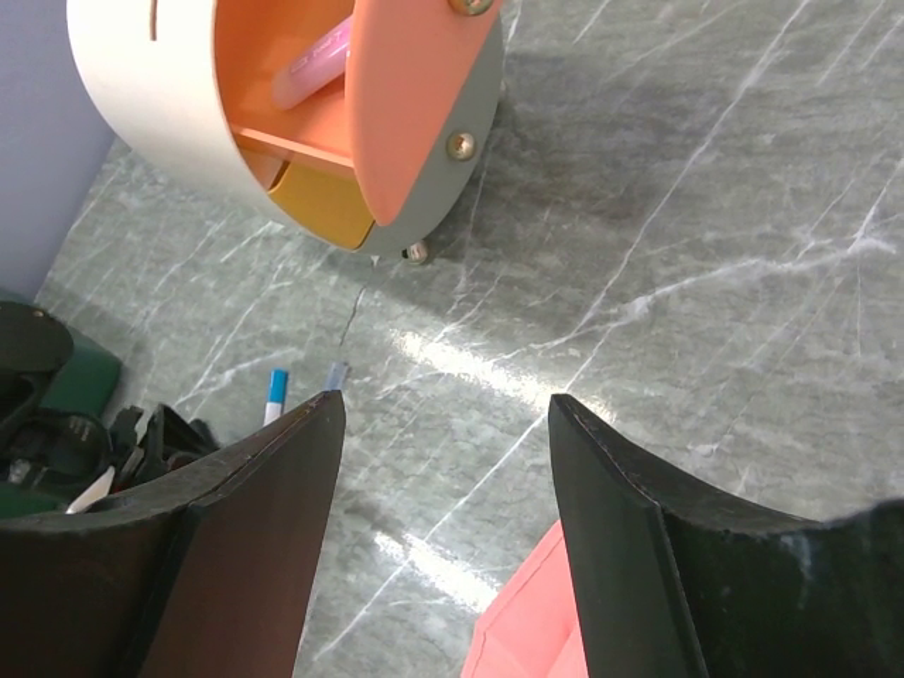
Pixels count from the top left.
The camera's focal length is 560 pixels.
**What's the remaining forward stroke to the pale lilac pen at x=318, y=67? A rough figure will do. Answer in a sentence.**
For the fingertips to be even with the pale lilac pen at x=318, y=67, the arm must advance 21 cm.

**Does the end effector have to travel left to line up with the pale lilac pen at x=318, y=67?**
Yes.

